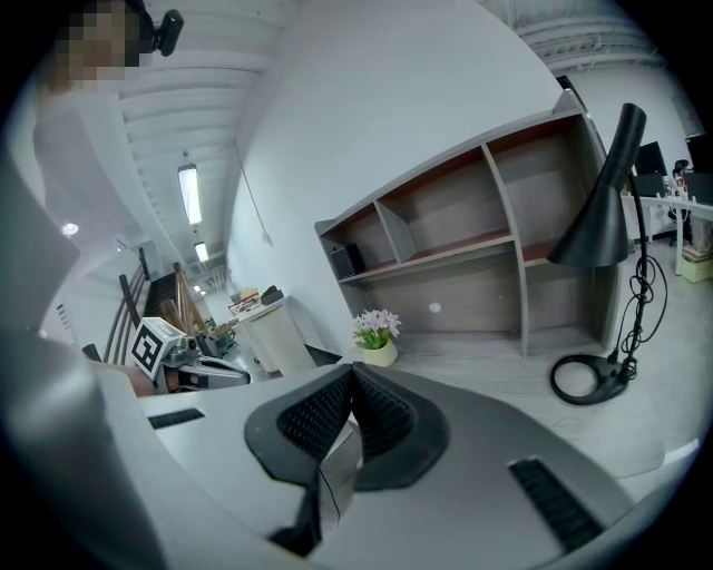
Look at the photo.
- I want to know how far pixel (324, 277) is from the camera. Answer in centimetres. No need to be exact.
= 110
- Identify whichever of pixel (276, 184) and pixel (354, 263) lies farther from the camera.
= pixel (276, 184)
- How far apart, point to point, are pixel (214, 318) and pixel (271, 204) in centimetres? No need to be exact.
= 465
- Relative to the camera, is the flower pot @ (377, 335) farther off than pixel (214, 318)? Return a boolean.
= False
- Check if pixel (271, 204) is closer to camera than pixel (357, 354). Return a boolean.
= False
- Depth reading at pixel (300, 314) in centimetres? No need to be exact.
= 168
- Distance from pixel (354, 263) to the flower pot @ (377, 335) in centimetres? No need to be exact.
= 29
